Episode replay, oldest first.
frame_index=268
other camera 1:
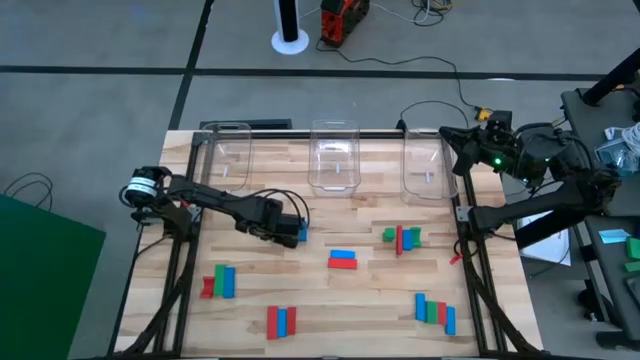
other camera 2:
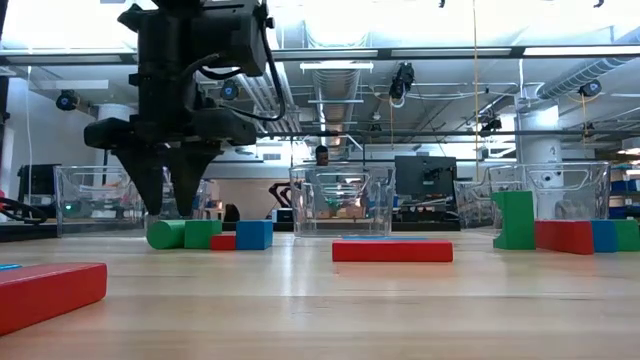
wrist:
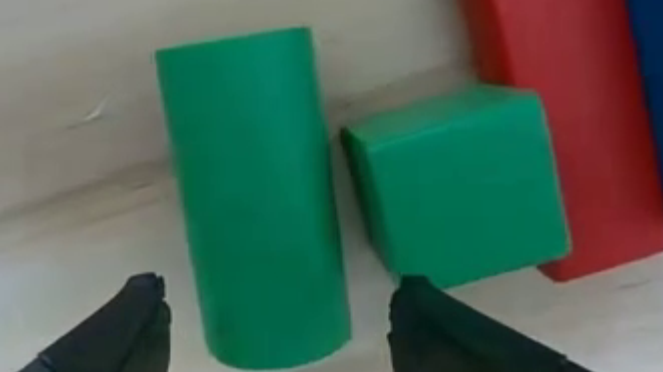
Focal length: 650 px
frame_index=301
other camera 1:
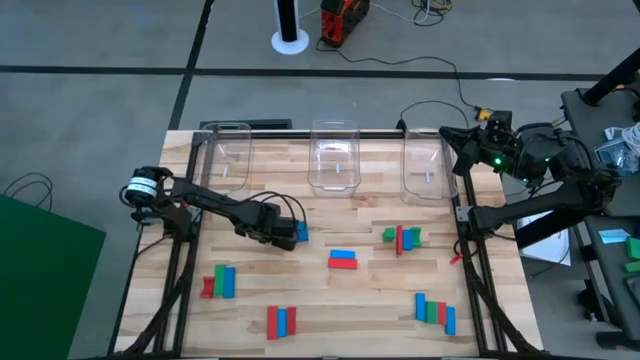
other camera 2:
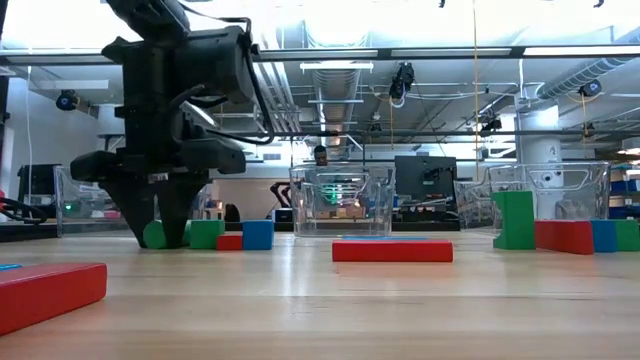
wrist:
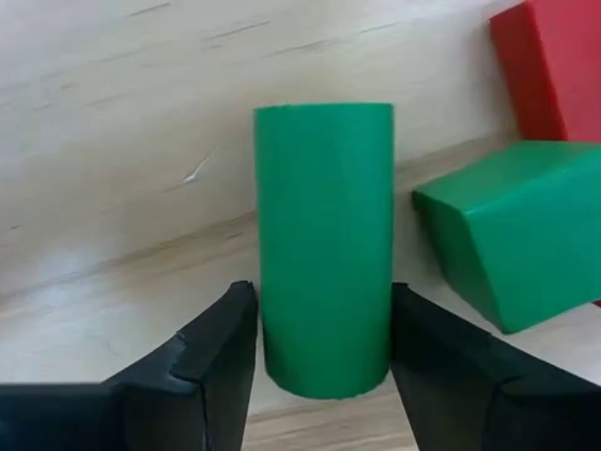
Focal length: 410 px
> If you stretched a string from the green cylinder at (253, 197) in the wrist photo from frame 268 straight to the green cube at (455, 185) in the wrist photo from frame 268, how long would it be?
approximately 3.5 centimetres
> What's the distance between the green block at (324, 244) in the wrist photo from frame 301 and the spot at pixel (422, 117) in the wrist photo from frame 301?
approximately 4.4 centimetres
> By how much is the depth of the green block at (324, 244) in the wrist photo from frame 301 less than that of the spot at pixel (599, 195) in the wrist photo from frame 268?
5.2 centimetres
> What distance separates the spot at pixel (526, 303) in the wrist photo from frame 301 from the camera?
approximately 8.2 centimetres
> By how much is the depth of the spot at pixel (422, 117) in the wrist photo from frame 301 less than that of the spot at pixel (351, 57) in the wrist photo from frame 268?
3.7 centimetres
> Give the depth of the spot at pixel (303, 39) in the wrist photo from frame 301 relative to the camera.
approximately 9.5 centimetres
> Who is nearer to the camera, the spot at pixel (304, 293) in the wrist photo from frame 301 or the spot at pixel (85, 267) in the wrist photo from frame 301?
the spot at pixel (304, 293) in the wrist photo from frame 301
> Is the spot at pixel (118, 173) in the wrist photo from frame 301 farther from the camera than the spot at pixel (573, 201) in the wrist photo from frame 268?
no
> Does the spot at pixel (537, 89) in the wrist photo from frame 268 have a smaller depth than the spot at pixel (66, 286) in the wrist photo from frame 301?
no
